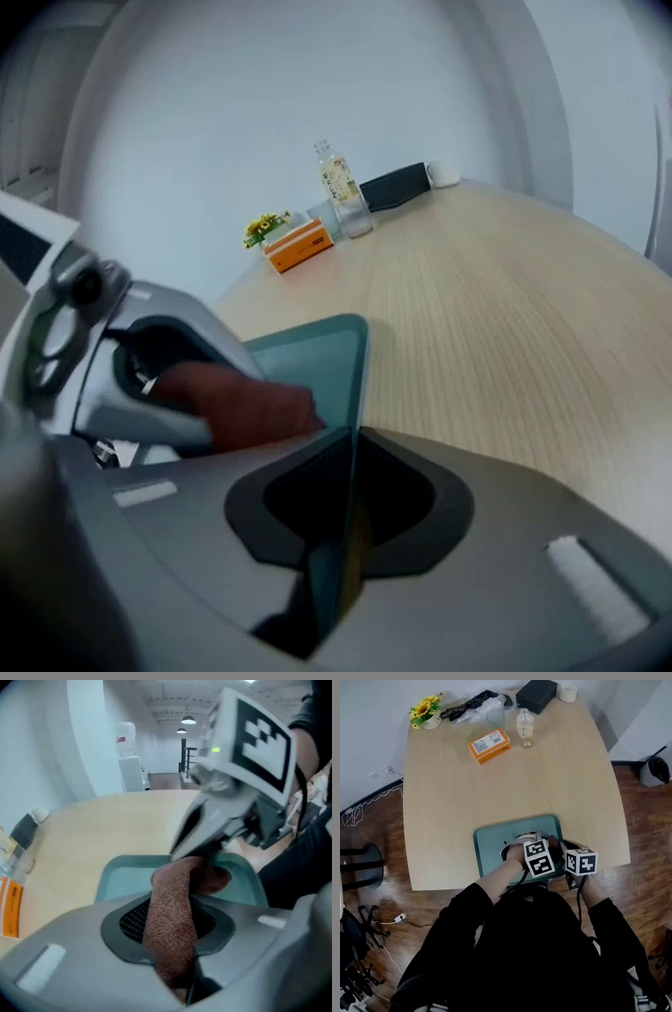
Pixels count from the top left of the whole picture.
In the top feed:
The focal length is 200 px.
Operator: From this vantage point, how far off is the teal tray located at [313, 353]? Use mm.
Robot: It's about 184 mm away.
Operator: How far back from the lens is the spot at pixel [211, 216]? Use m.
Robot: Estimated at 0.875 m.
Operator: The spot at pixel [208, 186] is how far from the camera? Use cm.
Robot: I'd estimate 76.5 cm.
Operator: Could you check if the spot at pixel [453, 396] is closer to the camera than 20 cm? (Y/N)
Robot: Y
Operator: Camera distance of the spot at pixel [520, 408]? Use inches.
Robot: I'd estimate 2.9 in.
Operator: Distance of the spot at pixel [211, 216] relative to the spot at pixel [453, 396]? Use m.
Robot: Close to 1.254 m.
